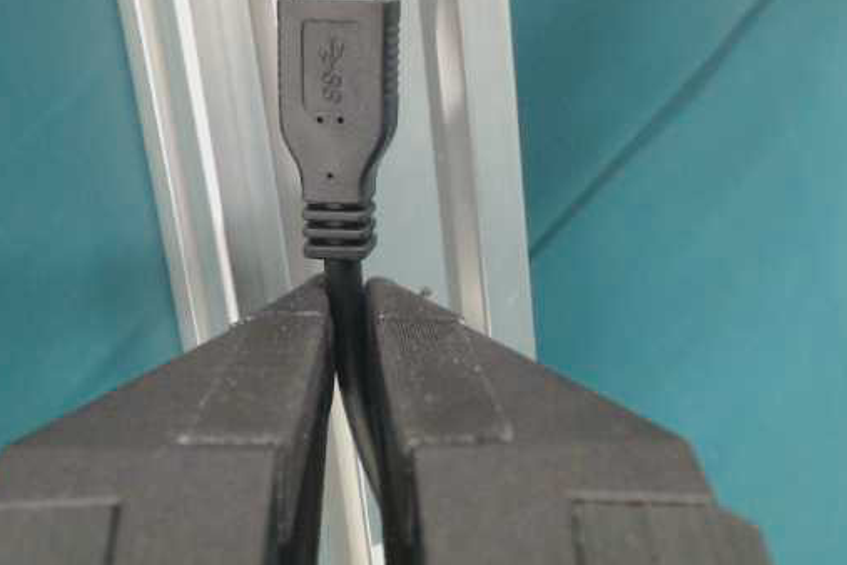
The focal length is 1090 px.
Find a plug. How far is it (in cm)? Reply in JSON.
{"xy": [336, 22], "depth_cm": 14.2}
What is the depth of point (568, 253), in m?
0.245
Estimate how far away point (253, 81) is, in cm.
17.4
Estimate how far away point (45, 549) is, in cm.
7.1
